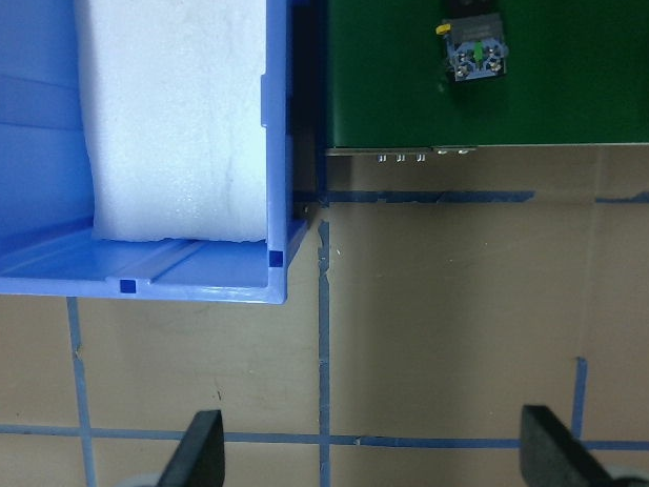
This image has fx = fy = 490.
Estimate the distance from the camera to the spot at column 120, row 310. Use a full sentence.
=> The spot at column 120, row 310 appears at a camera distance of 46.5 cm.
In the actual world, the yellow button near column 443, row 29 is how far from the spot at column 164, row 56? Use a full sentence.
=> The estimated distance from the spot at column 164, row 56 to the yellow button near column 443, row 29 is 21.4 cm.
